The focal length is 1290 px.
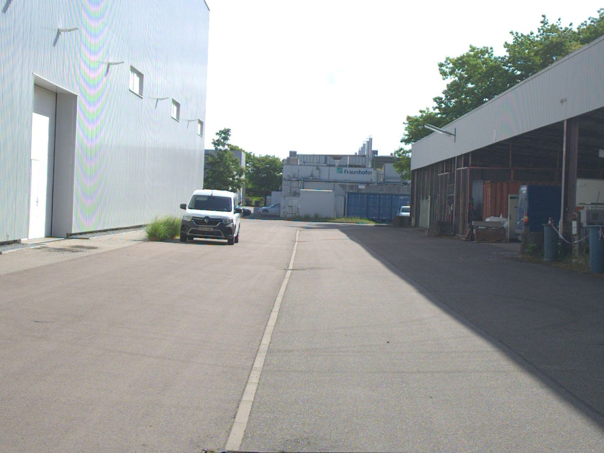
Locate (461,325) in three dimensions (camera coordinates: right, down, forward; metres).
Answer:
(1.99, 1.23, 16.14)

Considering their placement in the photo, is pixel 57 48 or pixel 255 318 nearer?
pixel 255 318

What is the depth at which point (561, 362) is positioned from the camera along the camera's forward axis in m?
12.3

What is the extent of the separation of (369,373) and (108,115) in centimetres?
3324

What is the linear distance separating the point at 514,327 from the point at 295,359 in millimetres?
4326

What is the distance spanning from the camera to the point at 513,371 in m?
11.5

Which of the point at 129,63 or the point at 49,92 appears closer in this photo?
the point at 49,92

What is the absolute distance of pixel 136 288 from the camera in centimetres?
2016

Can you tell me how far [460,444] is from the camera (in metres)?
8.18

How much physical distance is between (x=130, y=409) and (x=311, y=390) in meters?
2.01

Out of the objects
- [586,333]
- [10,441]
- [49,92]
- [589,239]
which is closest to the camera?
[10,441]

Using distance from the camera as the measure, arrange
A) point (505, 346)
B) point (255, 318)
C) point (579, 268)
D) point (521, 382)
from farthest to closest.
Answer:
1. point (579, 268)
2. point (255, 318)
3. point (505, 346)
4. point (521, 382)

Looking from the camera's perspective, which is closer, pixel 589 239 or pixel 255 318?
pixel 255 318

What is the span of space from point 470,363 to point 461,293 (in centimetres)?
989

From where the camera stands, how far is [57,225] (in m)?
39.3

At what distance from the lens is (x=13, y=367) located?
1075 centimetres

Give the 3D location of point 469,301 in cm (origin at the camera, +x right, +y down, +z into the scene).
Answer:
(262, 117, 2032)

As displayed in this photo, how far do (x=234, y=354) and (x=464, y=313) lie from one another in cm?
585

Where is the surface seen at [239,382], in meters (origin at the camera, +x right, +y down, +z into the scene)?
(-0.53, 1.31, 10.95)

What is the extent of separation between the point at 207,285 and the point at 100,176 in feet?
69.6

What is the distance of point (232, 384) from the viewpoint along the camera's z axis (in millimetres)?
10878

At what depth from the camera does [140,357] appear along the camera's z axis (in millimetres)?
11990

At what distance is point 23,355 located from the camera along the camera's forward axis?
11.5m
